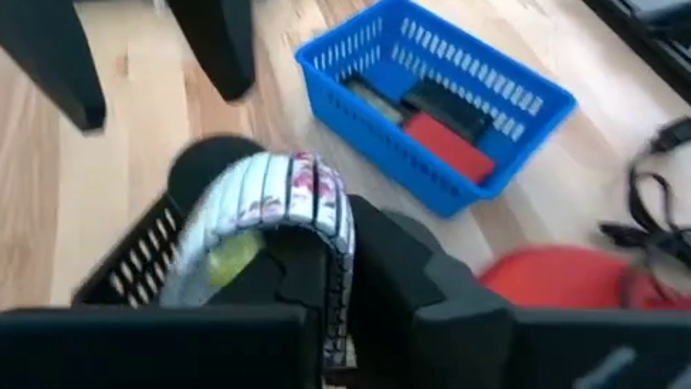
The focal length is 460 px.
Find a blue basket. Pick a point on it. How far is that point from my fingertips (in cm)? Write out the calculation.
Where the fingertips would meet: at (335, 215), depth ≈ 10.9 cm
Blue basket: at (395, 46), depth ≈ 37.8 cm
Ahead = object depth − fingertip depth = 37.8 − 10.9 = 26.9 cm
Right of the fingertips ≈ 7.5 cm
Down from the fingertips ≈ -9.2 cm
Total distance = √(ahead² + right² + down²) = √(26.9² + 7.5² + (-9.2)²) = 29.4 cm
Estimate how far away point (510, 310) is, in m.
0.038
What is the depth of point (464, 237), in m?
0.292
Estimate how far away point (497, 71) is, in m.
0.324
